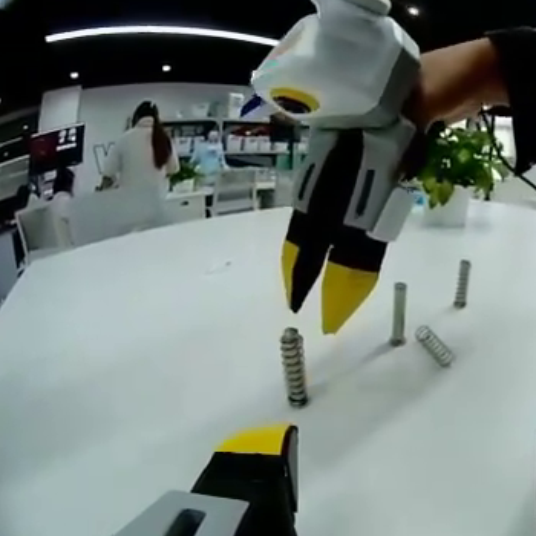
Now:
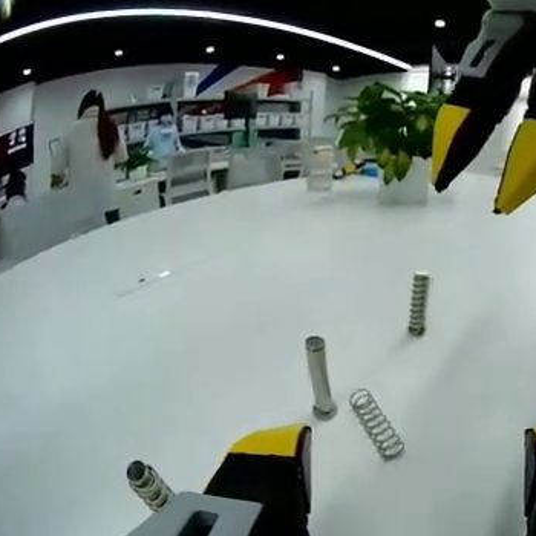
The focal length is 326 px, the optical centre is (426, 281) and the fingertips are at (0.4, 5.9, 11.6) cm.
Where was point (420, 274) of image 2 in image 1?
[464, 260]
